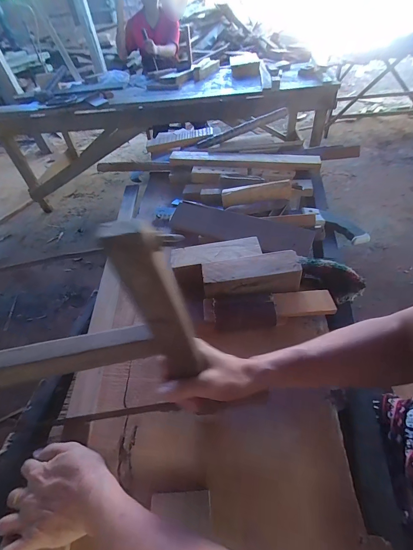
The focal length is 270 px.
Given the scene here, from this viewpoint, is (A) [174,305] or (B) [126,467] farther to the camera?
(B) [126,467]

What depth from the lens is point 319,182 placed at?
2.487ft

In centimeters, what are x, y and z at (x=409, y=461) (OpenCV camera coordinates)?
(27.5, 25.3, 36.3)

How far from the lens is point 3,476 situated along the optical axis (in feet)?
1.193

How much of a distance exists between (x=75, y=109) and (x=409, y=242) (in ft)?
6.964

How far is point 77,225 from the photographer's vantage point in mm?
1991

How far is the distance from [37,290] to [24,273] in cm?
20.5

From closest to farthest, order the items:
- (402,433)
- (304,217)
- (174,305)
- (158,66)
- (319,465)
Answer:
(174,305) < (319,465) < (402,433) < (304,217) < (158,66)

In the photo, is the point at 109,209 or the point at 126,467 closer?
the point at 126,467

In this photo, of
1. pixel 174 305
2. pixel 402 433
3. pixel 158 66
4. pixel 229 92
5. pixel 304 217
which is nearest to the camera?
pixel 174 305

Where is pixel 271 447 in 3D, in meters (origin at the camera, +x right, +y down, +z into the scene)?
(0.082, 0.220, 0.341)

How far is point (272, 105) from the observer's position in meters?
1.623

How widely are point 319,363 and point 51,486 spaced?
33.9cm

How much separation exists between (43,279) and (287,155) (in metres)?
1.471

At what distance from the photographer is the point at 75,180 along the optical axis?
2.362 metres

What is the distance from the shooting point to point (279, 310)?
0.439 m

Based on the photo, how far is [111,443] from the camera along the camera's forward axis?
1.197ft

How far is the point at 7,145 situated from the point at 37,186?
1.007ft

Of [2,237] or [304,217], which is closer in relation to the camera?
[304,217]

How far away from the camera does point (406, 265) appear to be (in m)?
1.433

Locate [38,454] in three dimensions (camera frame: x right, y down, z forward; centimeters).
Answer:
(-21.8, 23.4, 34.8)

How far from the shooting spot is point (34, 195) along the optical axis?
2.011 metres

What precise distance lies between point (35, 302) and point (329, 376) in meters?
1.569
